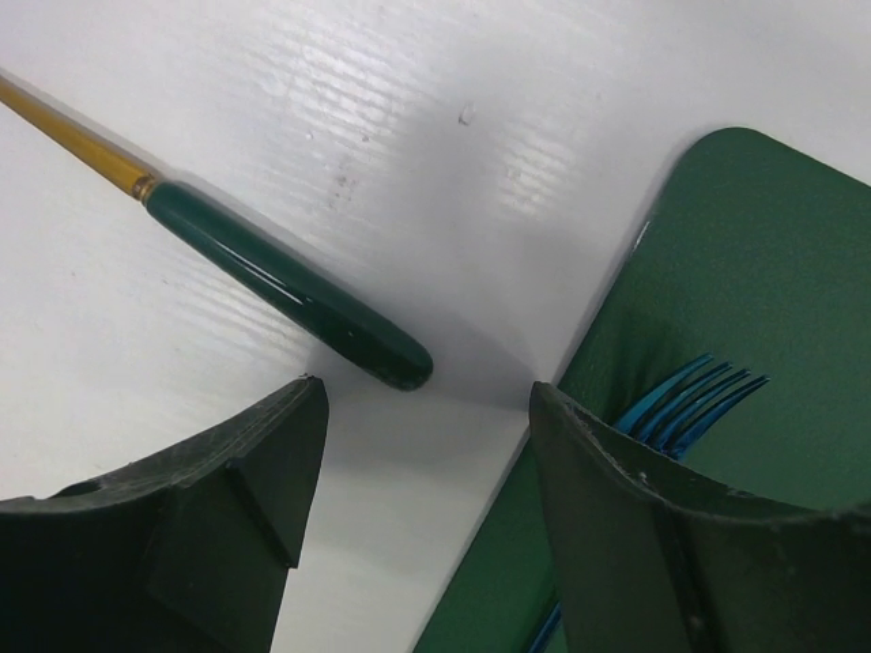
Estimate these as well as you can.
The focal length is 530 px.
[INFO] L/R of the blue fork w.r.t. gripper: Right
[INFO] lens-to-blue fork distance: 14.9 cm
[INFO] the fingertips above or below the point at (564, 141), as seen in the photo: Below
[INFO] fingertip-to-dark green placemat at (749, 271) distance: 9.1 cm
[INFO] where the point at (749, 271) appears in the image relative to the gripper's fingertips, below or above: Above
